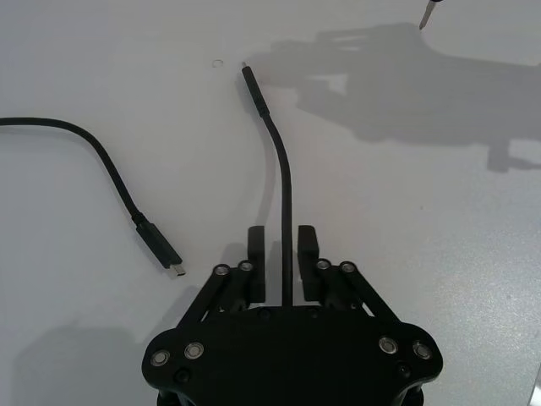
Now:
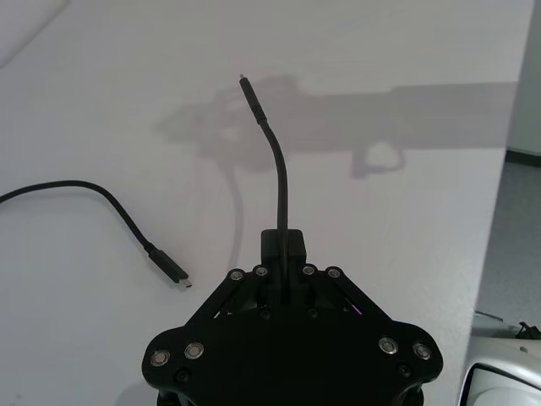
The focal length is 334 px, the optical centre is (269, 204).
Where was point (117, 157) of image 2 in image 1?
[113, 99]
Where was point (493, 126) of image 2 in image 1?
out of view
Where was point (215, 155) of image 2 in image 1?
[232, 113]
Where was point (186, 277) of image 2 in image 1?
[179, 262]
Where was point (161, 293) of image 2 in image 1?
[146, 277]
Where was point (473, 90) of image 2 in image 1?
out of view
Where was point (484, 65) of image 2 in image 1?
out of view
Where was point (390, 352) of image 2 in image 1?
on the gripper
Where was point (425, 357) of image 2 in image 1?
on the gripper
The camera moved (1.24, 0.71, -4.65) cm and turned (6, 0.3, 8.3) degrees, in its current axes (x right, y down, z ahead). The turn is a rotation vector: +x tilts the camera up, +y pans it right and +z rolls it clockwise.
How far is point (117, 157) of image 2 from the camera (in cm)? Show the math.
Match in image 1: (113, 99)
Lens distortion: small
Corrected for the turn = (113, 99) rotated by (-6, -0.3, -8.3) degrees = (104, 159)
Disparity in x = 104 − 117 = -13 px
Pixels from centre = 104 − 269 = -165 px
Depth = (focal length × move right − pixels from centre × move ahead) ÷ disparity = (334 × 1.24 − (-165) × (-4.65)) ÷ (-13) = (414.16 − 767.25) ÷ (-13) = -353.09 ÷ (-13) = 27.2 cm
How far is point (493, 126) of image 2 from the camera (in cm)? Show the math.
Match in image 1: out of view, so can't triangulate
Depth by eye ≈ 28.0 cm
